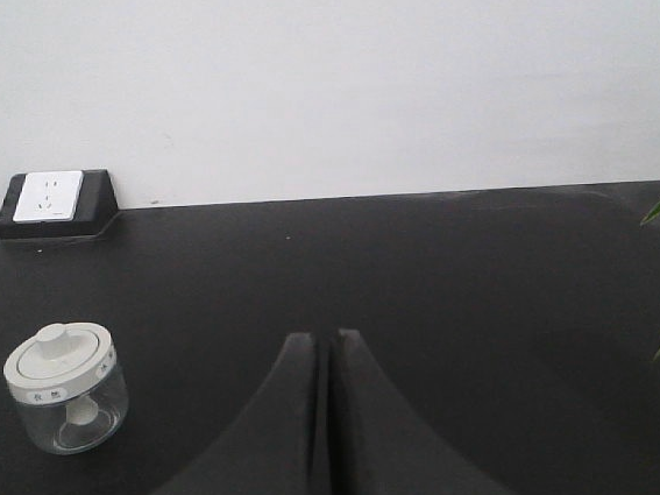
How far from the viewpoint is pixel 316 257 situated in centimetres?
73.4

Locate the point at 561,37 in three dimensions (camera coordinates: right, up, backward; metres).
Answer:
(0.314, 0.285, -0.782)

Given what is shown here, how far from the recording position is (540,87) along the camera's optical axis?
818 mm

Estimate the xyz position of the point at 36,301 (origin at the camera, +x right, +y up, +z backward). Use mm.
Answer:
(-348, -63, -684)

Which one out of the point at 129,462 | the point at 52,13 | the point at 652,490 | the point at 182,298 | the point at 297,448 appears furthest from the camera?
the point at 52,13

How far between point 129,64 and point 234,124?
164 millimetres

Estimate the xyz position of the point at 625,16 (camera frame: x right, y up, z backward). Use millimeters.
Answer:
(393, 308, -768)

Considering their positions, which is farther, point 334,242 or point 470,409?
point 334,242

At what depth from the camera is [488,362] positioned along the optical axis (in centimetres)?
54.2

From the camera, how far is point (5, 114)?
32.99 inches

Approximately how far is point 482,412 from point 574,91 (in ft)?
1.768

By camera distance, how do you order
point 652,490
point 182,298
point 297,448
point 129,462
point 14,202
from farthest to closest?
point 14,202 > point 182,298 > point 129,462 > point 652,490 > point 297,448

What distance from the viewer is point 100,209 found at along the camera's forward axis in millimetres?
851

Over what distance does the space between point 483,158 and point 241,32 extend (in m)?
0.400

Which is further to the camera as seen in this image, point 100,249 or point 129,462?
point 100,249

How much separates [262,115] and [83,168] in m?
0.294

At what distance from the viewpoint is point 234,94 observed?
82.3 centimetres

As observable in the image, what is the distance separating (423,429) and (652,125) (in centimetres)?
91.8

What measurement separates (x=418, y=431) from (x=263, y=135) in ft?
2.637

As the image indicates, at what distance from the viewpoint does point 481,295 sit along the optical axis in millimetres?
641

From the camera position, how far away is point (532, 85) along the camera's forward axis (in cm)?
81.6

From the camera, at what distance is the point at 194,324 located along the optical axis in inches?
24.52

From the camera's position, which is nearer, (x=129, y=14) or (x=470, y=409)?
(x=470, y=409)
